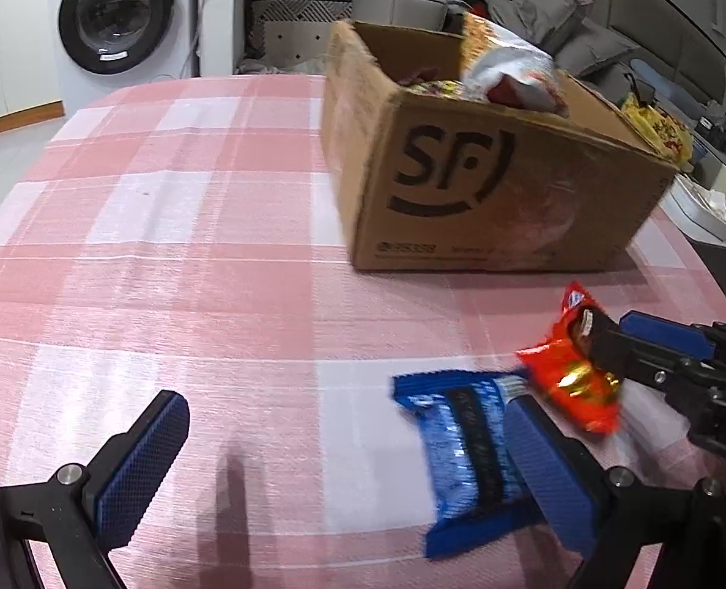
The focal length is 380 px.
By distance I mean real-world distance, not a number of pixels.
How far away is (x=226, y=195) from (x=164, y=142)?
0.121 meters

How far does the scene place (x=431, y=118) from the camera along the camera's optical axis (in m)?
0.146

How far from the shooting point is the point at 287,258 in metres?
0.218

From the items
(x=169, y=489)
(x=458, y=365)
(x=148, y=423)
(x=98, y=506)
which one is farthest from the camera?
(x=458, y=365)

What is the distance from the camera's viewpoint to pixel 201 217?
232mm

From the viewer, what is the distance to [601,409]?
144 millimetres

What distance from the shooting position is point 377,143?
6.13 inches

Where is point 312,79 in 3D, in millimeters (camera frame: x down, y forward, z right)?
(-284, 440, -65)

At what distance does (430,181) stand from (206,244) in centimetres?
13.7

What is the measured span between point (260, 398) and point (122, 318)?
0.090m

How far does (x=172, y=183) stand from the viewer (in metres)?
0.254

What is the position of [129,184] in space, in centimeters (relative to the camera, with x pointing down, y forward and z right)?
(-8.6, 24.8, -18.3)

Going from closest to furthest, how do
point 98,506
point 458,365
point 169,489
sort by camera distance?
1. point 98,506
2. point 169,489
3. point 458,365

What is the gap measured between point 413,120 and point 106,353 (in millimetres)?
184

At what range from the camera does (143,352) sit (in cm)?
16.4

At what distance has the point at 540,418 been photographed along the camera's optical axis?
9.7 centimetres

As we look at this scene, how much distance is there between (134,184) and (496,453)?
299mm

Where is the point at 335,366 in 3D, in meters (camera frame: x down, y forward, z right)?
(0.034, 0.177, -0.013)

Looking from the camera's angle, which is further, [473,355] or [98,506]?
[473,355]

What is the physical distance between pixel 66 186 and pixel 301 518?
1.018ft

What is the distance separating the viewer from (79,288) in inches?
7.07

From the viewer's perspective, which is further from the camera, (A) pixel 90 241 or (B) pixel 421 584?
(A) pixel 90 241

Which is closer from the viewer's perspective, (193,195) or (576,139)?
(576,139)
